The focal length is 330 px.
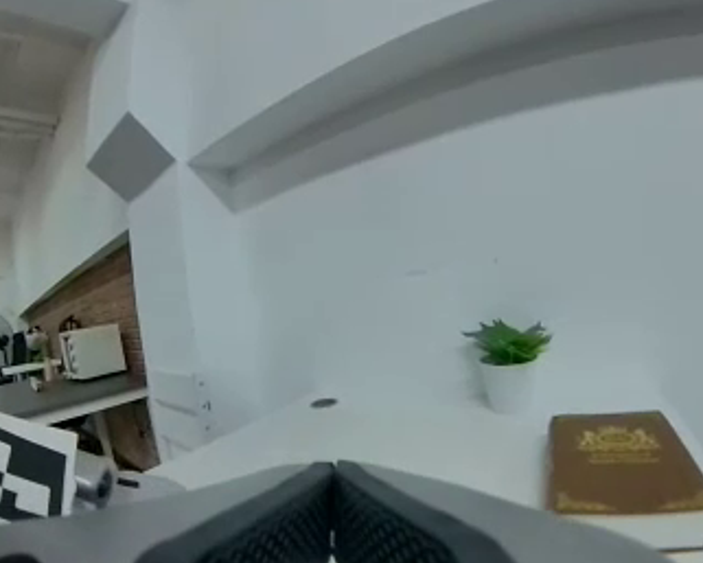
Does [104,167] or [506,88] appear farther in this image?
[104,167]

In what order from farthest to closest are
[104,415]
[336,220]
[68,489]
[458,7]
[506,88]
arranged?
[104,415] > [336,220] > [506,88] > [458,7] > [68,489]

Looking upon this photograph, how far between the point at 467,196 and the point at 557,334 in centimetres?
33.4

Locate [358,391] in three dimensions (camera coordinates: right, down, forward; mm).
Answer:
(19, 285, 834)

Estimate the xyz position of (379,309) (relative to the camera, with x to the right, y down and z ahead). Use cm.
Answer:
(6.9, 6.9, 79.4)

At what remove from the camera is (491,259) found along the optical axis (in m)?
0.66

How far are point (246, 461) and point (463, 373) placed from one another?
478mm

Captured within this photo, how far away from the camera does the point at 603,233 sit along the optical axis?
542 mm

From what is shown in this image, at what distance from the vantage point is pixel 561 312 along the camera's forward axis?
58.7cm

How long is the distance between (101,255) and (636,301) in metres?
2.21

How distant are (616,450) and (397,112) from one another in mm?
769

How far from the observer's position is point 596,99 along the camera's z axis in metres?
0.53

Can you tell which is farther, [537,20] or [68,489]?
[537,20]

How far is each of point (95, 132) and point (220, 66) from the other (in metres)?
0.54

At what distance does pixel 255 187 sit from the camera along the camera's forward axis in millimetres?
1003

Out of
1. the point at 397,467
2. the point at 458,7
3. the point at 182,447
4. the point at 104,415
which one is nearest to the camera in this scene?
the point at 397,467

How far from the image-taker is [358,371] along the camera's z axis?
2.731 feet

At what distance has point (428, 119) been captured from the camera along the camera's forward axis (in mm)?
712

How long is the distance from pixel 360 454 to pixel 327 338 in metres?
0.40

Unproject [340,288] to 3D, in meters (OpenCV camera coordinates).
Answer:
(-0.028, 0.017, 0.852)

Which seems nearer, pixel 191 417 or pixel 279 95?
pixel 279 95

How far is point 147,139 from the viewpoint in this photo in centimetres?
85.6

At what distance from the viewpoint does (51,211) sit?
2.06m
